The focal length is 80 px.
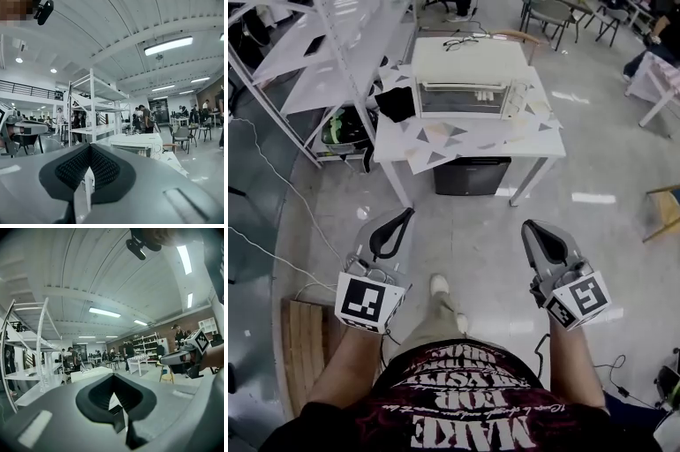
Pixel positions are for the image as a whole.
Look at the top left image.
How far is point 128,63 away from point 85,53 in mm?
1442

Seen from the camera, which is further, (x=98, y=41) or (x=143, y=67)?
(x=143, y=67)

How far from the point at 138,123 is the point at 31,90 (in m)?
7.51

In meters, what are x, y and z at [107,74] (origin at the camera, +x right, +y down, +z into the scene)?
(-0.116, -1.370, 2.751)

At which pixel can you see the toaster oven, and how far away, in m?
(135, 146), 0.582 m

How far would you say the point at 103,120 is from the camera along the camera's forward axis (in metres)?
6.17

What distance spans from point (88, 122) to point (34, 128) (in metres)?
4.92

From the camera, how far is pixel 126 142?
612 mm

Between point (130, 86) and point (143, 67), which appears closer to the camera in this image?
point (143, 67)

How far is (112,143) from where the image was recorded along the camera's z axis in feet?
2.16

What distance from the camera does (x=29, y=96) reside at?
382.9cm

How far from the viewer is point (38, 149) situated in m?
1.63

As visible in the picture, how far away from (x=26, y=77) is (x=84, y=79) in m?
6.56

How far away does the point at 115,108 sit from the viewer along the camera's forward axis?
1.70 m

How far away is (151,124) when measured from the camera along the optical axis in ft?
9.17

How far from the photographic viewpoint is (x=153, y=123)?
2.79 meters

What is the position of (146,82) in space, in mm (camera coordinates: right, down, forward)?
(1936, -1550, 4158)

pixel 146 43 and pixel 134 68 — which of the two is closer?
pixel 146 43
